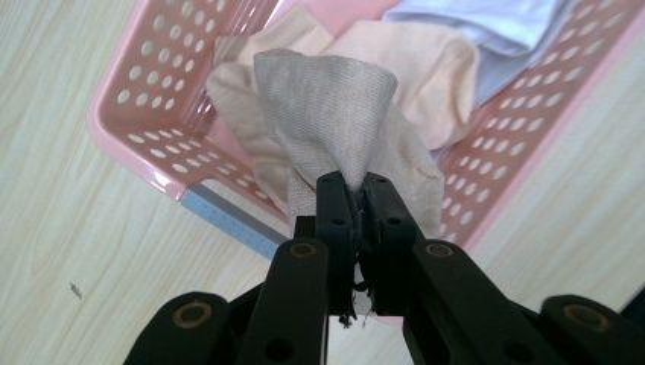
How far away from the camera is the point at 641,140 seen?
0.238 m

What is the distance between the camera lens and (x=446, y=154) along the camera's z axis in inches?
9.34

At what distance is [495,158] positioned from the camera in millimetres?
191

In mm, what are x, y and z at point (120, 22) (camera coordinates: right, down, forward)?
(-151, -120, 245)

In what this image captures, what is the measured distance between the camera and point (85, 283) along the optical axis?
28.4 cm

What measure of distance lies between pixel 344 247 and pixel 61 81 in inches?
11.33

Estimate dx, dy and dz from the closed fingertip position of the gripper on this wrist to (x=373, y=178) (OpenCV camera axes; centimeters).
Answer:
(0.9, -0.9, 0.6)

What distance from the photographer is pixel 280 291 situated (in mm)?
61

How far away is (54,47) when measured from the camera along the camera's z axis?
251mm

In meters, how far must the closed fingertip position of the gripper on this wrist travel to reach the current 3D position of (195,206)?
0.101

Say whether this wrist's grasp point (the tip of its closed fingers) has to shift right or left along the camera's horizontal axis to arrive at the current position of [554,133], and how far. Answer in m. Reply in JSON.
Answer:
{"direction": "right", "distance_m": 0.105}

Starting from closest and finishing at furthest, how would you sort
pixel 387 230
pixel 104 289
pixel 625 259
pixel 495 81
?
pixel 387 230
pixel 495 81
pixel 625 259
pixel 104 289

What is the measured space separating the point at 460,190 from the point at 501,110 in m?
0.062

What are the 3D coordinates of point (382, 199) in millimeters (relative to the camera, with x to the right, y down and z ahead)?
(17, 5, 94)

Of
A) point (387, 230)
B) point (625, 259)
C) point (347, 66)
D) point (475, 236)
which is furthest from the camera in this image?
point (625, 259)

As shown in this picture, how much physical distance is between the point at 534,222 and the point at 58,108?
382 millimetres

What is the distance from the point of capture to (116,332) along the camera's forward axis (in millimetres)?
291

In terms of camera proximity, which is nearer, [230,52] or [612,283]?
[230,52]

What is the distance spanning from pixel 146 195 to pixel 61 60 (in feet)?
0.396

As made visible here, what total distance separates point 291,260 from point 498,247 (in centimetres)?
23.9

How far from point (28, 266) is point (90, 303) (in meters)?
0.062

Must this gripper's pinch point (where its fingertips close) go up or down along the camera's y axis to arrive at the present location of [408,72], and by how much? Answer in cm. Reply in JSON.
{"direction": "up", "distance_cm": 7.9}

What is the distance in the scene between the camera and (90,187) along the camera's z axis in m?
0.268

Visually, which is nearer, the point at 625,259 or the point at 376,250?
the point at 376,250

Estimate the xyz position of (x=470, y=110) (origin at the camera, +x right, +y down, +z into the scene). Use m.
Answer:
(0.096, -0.047, 0.213)

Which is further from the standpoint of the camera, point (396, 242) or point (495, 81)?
point (495, 81)

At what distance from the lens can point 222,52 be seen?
0.231 m
